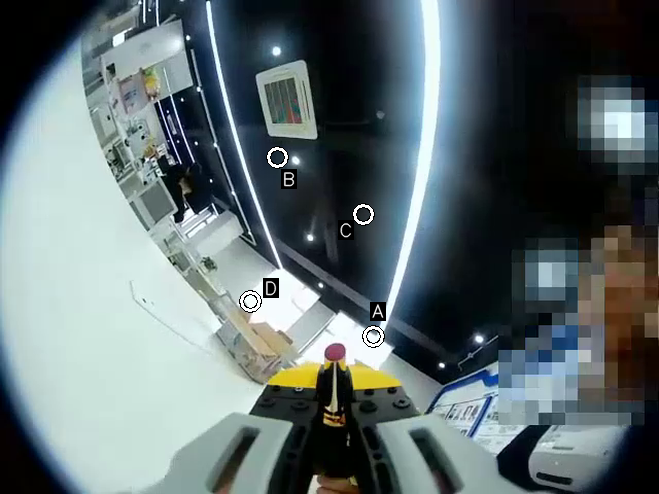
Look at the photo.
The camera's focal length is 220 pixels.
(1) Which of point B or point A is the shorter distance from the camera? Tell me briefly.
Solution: point B
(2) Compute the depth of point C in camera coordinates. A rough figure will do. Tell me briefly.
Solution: About 288cm.
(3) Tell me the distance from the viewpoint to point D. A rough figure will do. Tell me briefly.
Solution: 542cm or so.
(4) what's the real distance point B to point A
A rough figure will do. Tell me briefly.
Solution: It comes to 440cm.
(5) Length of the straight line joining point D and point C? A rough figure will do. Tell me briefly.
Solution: Roughly 401cm.
